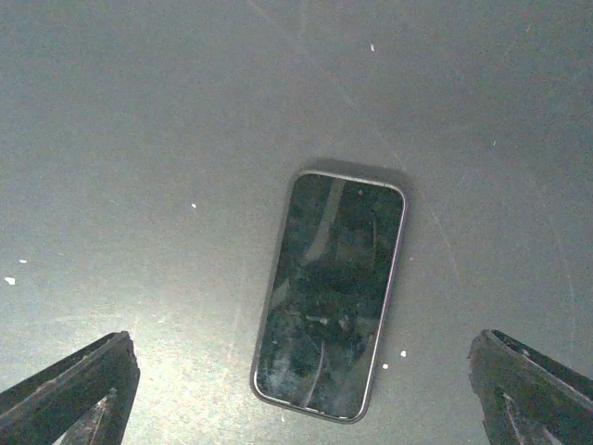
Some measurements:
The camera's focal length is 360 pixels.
- checking depth order, the spot at pixel (526, 361) or the spot at pixel (354, 60) nearer the camera? Answer in a sentence.
- The spot at pixel (526, 361) is closer.
- Depth estimate for the spot at pixel (547, 245), please. Answer in centimetres. Tell me briefly.
- About 21.6 cm from the camera.
- Could you check which is nearer to the camera, the spot at pixel (499, 111) or the spot at pixel (124, 235)? Tell me briefly.
- The spot at pixel (499, 111).
- Could you estimate how far the spot at pixel (503, 147) is from the camera in centimetres? Tell me briefly.
- 22.0 cm or so.
- Is the separation between the spot at pixel (540, 349) and the camera under 10 cm?
- Nope.
